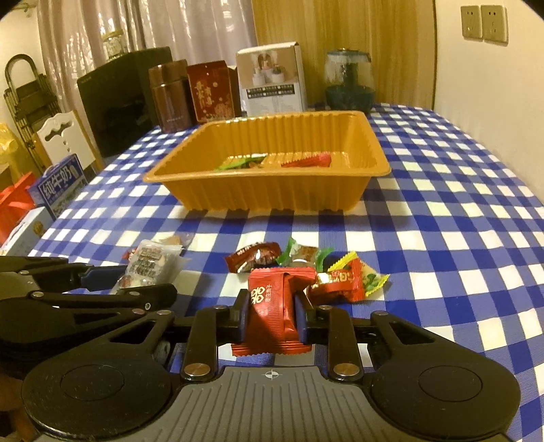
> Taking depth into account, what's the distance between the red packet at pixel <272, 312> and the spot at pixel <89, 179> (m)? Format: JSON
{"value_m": 1.617}
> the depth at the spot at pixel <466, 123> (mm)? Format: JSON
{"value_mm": 441}
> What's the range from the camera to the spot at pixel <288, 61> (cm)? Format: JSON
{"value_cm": 45.4}
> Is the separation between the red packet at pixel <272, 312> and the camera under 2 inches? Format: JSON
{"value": false}
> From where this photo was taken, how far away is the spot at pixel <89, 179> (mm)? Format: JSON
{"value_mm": 1237}
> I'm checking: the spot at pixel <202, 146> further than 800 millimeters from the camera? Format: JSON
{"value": false}
